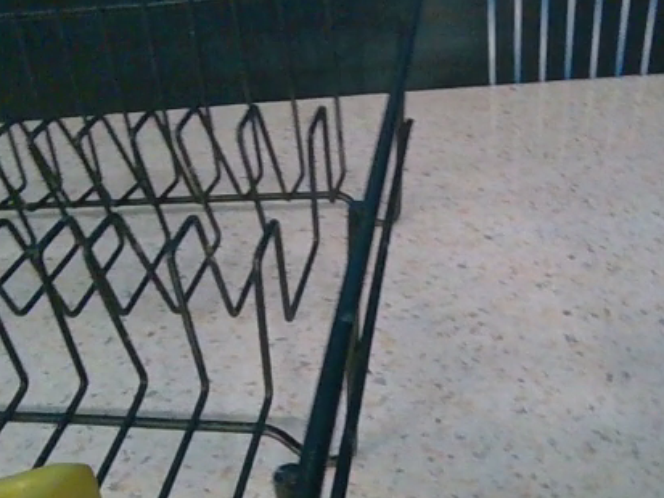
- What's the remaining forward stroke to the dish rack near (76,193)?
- 31.7 centimetres.
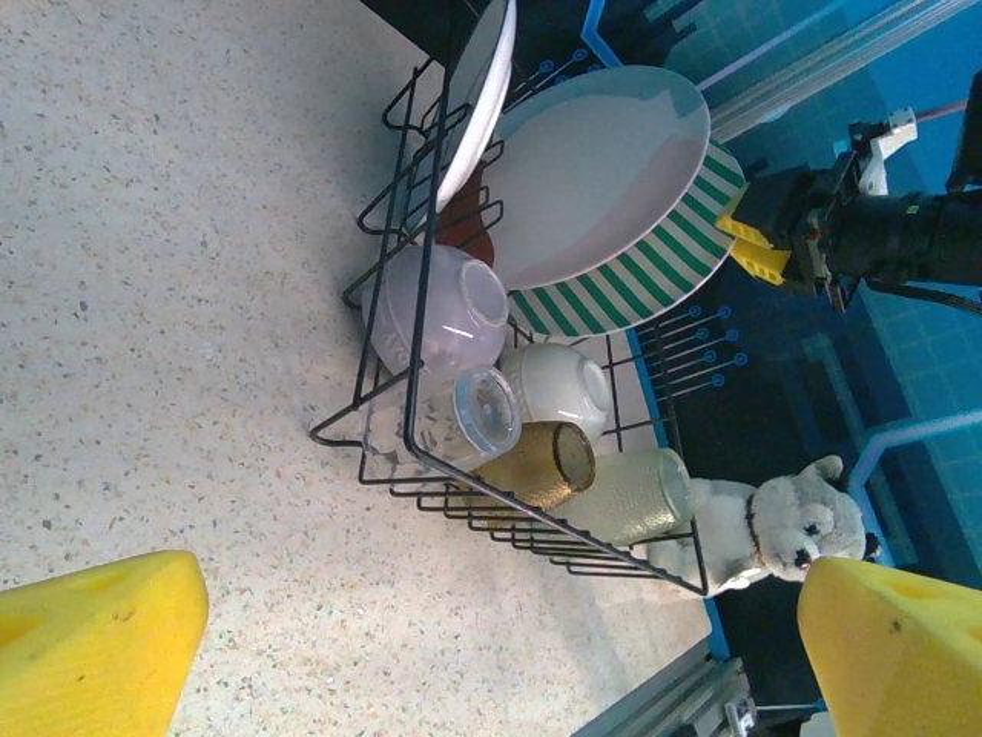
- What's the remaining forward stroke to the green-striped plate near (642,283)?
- 41.5 centimetres.
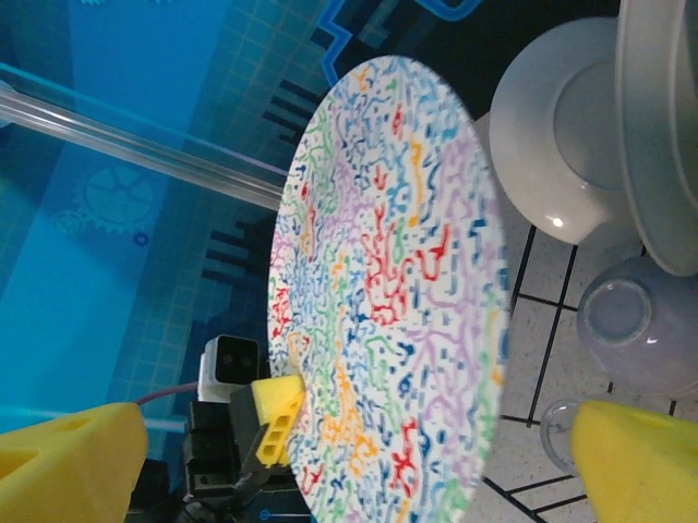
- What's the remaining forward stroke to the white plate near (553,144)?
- 28.9 centimetres.
